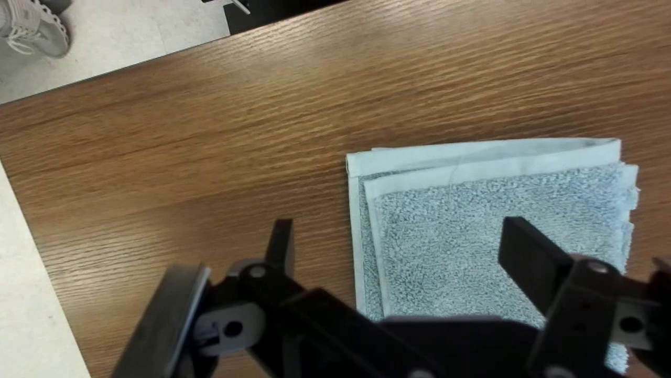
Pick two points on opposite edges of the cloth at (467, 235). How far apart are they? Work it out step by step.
Physical size: about 19.1 cm
Edge pixels: (352, 242), (633, 227)
Size in pixels = sqrt((633 - 352)^2 + (242 - 227)^2) = 281 px
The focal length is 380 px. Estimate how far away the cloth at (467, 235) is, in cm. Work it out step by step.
Depth = focal length * physical size / size in pixels = 380 * 19.1 / 281 = 25.8 cm
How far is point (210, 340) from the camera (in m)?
0.104
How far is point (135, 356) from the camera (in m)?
0.080
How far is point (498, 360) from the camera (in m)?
0.082
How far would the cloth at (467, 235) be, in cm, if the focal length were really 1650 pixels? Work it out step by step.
Depth = focal length * physical size / size in pixels = 1650 * 19.1 / 281 = 112.2 cm
